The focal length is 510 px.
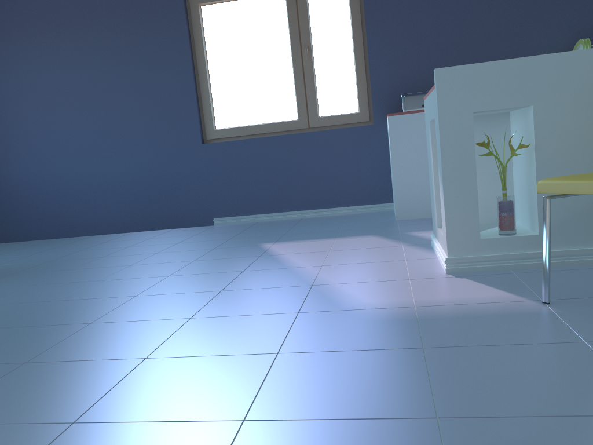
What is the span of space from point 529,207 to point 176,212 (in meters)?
3.19

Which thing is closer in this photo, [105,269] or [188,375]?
[188,375]

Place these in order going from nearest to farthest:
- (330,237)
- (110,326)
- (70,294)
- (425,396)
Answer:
(425,396) → (110,326) → (70,294) → (330,237)

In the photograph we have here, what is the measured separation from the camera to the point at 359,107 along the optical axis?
4.21 metres

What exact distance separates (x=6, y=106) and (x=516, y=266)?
4.58m

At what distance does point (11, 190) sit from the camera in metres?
4.79

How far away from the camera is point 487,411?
1.00 m

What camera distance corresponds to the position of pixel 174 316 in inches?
73.4

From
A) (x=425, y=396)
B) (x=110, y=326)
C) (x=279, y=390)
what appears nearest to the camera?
(x=425, y=396)

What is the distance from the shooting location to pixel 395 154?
3.59 m

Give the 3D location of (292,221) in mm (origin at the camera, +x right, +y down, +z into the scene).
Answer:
(-36, -7, 4215)

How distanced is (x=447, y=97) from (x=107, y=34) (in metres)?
3.49

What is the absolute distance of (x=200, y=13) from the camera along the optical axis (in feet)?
14.2

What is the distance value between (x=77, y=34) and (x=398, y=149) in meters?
2.98

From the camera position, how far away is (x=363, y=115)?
166 inches

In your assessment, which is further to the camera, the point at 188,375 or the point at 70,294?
the point at 70,294

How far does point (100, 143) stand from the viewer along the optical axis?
180 inches

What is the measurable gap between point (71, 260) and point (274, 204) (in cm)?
169

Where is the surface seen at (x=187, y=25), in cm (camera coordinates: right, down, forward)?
(-92, -166, 432)

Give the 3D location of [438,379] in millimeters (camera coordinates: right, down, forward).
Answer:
(317, 352, 1148)

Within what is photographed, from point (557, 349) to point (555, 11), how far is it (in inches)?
136

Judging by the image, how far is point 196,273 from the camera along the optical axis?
2576mm

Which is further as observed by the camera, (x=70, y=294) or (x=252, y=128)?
(x=252, y=128)
